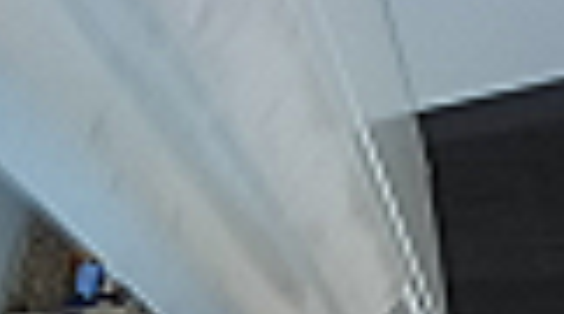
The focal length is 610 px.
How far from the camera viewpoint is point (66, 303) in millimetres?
1008

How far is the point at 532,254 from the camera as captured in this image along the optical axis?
1110mm

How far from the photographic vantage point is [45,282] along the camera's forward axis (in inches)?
42.11

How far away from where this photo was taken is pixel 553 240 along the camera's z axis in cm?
111.3

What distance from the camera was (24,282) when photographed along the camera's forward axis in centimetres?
108.2

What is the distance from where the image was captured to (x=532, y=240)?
1.124m

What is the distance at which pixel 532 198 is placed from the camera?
3.848ft

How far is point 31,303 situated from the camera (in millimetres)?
1047

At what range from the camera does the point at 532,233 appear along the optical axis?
3.712 ft
